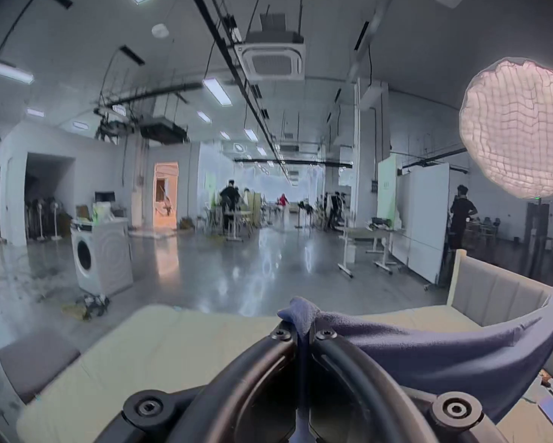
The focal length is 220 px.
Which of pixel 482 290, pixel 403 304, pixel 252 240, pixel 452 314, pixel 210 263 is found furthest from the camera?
pixel 252 240

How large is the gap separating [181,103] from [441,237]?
8.35 metres

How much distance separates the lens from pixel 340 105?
21.882 feet

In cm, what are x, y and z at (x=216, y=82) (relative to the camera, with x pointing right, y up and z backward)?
(-126.4, 276.7, -367.3)

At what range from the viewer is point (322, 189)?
7.37 meters

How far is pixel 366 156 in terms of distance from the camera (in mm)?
5710

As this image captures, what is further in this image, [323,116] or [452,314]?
[323,116]

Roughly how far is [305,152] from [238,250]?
15.695 ft

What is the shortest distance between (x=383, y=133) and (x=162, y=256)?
6655 millimetres

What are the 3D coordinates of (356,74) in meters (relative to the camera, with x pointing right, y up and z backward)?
(2.131, 4.227, -4.925)

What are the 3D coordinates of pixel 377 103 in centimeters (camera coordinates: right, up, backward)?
(301.1, 370.0, -552.9)

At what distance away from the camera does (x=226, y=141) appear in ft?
24.58

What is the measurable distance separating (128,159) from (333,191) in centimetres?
733.3

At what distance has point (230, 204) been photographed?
6435mm

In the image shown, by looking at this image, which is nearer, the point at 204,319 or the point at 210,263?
the point at 204,319

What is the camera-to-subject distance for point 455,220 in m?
3.18

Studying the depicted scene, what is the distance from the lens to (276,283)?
291.1 centimetres

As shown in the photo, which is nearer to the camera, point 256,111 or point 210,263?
point 210,263

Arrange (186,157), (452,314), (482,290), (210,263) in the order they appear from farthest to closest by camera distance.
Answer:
(186,157), (210,263), (452,314), (482,290)

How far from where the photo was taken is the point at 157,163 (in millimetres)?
6865

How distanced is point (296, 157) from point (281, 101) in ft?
7.81

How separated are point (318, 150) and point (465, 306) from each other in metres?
7.53

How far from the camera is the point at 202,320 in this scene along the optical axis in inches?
41.30
